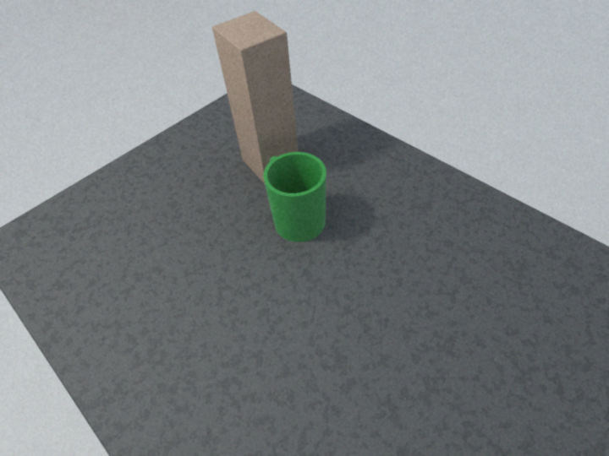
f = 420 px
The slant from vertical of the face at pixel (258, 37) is 89°.
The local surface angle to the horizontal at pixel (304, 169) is 88°.
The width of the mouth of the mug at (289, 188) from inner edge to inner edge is 2.7 inches.
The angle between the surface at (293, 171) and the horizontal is 88°.
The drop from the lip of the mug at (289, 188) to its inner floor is 3.4 inches.
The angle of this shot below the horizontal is 52°.
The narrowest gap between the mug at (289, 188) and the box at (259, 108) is 0.9 inches.
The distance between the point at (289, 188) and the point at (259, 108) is 4.4 inches.
